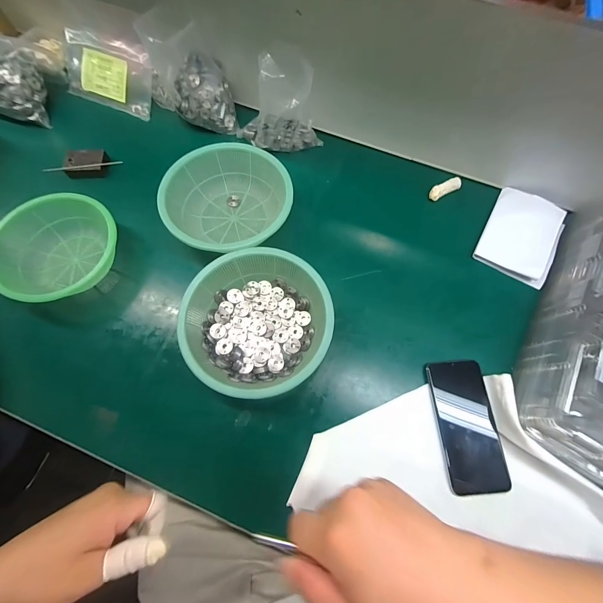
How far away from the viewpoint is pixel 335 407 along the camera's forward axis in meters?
0.385

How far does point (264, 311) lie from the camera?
16.58 inches

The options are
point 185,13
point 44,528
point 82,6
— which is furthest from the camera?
point 82,6

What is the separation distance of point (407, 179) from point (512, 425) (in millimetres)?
404

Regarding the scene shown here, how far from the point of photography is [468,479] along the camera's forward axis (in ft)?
1.150

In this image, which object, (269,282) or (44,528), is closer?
(44,528)

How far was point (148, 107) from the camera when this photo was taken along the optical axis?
1.815 ft

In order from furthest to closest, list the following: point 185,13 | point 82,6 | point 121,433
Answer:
point 82,6 → point 185,13 → point 121,433

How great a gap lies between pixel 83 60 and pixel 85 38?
0.036m

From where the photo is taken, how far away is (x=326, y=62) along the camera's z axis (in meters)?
0.464

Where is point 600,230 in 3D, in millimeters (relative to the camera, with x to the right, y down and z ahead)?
(423, -101, 415)

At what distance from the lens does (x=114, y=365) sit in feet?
1.349

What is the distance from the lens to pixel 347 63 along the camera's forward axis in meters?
0.475

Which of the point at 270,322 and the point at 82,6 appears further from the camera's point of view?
the point at 82,6

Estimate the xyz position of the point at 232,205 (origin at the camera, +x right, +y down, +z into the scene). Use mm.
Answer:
(-116, -162, 493)

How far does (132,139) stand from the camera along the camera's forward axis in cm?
57.0

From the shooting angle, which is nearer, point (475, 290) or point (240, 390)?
point (240, 390)

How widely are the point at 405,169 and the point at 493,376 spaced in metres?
0.365

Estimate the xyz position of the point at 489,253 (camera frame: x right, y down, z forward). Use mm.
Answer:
(295, -75, 459)

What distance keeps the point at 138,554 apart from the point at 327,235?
17.39 inches

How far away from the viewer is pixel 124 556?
0.240 metres

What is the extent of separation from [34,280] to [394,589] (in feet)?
1.784

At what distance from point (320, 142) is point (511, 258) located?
0.380 m
